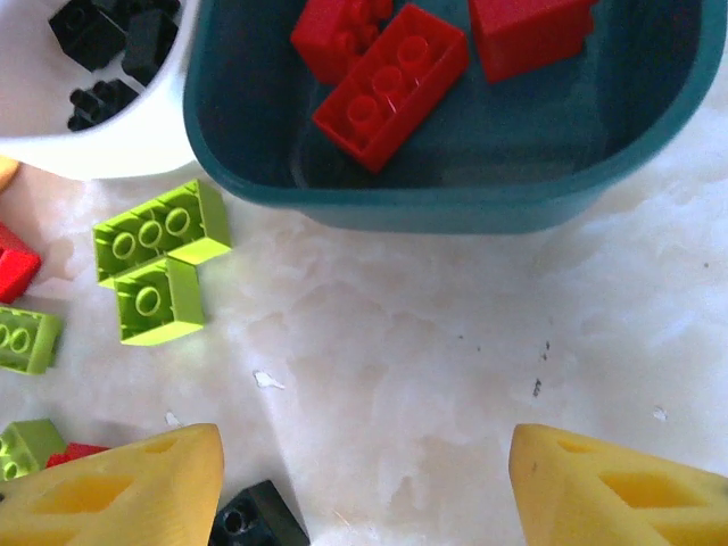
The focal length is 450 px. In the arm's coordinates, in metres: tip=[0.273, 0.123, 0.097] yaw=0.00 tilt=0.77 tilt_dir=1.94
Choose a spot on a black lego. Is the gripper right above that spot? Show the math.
Black lego: at (256, 522)
Spot straight below the gripper: (439, 422)
Gap right in the image ≈ -0.067 m
Gap up in the image ≈ -0.036 m
Image right, in the arm's axes = (cos(yaw), sin(yaw)) = (cos(0.00), sin(0.00)) = (1.000, 0.000)
Image up, in the arm's axes = (-sin(yaw), cos(yaw)) = (0.000, 1.000)
Move = gap right * image right + gap up * image up = -0.067 * (1.000, 0.000) + (-0.036) * (0.000, 1.000) = (-0.067, -0.036) m
Goal = tip + move = (0.273, 0.123) + (-0.067, -0.036) = (0.206, 0.087) m
Length of the move = sqrt((-0.067)^2 + (-0.036)^2) = 0.076 m
Lined up (within 0.02 m)? 0.076 >= 0.02, so no
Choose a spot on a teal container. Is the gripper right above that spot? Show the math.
Teal container: at (455, 199)
Spot straight below the gripper: (439, 422)
Gap right in the image ≈ 0.018 m
Gap up in the image ≈ 0.062 m
Image right, in the arm's axes = (cos(yaw), sin(yaw)) = (cos(0.00), sin(0.00)) = (1.000, 0.000)
Image up, in the arm's axes = (-sin(yaw), cos(yaw)) = (0.000, 1.000)
Move = gap right * image right + gap up * image up = 0.018 * (1.000, 0.000) + 0.062 * (0.000, 1.000) = (0.018, 0.062) m
Goal = tip + move = (0.273, 0.123) + (0.018, 0.062) = (0.291, 0.185) m
Length of the move = sqrt(0.018^2 + 0.062^2) = 0.065 m
Lined up (within 0.02 m)? 0.065 >= 0.02, so no
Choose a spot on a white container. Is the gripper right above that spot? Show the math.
White container: at (126, 137)
Spot straight below the gripper: (439, 422)
Gap right in the image ≈ -0.108 m
Gap up in the image ≈ 0.109 m
Image right, in the arm's axes = (cos(yaw), sin(yaw)) = (cos(0.00), sin(0.00)) = (1.000, 0.000)
Image up, in the arm's axes = (-sin(yaw), cos(yaw)) = (0.000, 1.000)
Move = gap right * image right + gap up * image up = -0.108 * (1.000, 0.000) + 0.109 * (0.000, 1.000) = (-0.108, 0.109) m
Goal = tip + move = (0.273, 0.123) + (-0.108, 0.109) = (0.165, 0.232) m
Length of the move = sqrt((-0.108)^2 + 0.109^2) = 0.153 m
Lined up (within 0.02 m)? 0.153 >= 0.02, so no
